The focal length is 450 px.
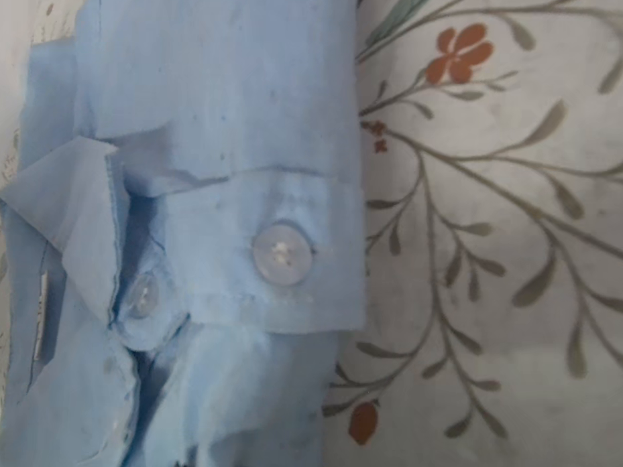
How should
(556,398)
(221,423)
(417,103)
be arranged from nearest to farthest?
(221,423), (556,398), (417,103)

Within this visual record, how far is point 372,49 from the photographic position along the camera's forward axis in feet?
0.471

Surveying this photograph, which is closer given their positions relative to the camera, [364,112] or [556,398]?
[556,398]

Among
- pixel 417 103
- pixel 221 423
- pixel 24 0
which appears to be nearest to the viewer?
pixel 221 423

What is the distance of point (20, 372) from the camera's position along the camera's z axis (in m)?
0.166

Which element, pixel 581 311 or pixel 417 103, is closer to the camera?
pixel 581 311

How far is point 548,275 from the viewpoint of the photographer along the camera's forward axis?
11.4 centimetres

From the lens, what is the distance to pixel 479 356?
117 millimetres

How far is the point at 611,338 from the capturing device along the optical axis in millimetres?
107

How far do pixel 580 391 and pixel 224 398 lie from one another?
74mm

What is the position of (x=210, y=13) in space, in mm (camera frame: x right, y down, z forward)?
(-28, -55, 119)

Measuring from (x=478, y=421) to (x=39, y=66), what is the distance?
0.223m

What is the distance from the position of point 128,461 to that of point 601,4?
15.3cm

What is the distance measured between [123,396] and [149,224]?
1.75 inches

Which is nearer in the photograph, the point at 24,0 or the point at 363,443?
the point at 363,443

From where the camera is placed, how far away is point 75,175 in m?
0.143

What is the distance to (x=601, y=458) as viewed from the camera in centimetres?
10.4

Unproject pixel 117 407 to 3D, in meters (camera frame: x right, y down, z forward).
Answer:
(-0.053, 0.044, 0.113)

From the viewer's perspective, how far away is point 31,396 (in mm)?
141

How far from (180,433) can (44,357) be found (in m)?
0.101

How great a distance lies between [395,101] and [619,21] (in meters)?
0.048

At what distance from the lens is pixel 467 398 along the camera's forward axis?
11.7 cm

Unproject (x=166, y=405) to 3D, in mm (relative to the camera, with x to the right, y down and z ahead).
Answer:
(-35, 39, 103)
